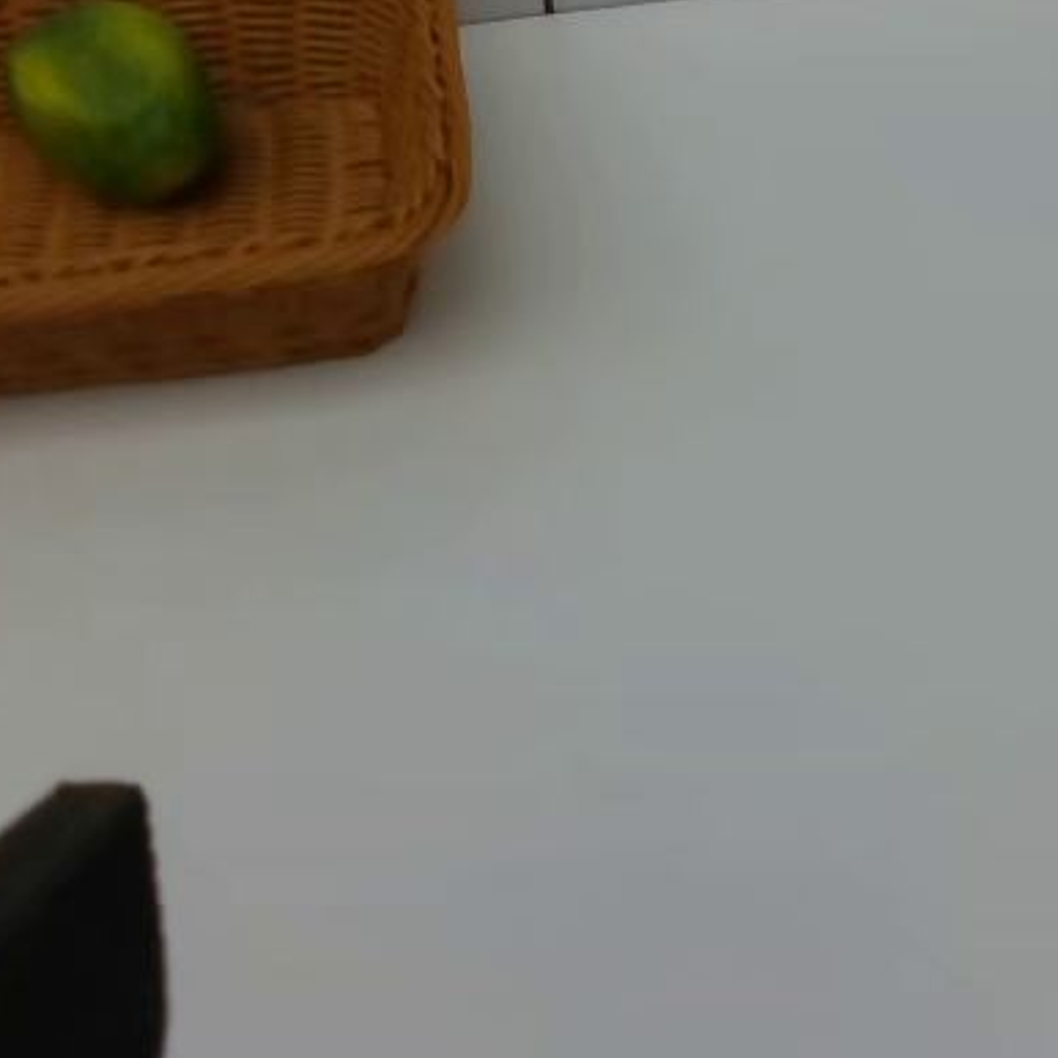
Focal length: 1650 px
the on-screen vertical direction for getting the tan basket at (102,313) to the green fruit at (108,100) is up
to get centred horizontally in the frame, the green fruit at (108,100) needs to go right.
